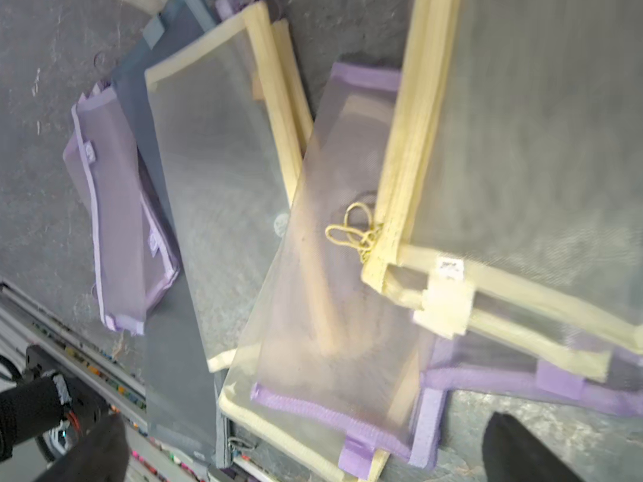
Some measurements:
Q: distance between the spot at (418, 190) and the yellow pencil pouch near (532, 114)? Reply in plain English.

Around 6 cm.

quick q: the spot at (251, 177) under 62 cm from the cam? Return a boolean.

true

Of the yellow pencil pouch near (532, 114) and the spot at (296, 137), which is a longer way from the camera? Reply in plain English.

the spot at (296, 137)

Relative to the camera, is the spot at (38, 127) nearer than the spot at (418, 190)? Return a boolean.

false

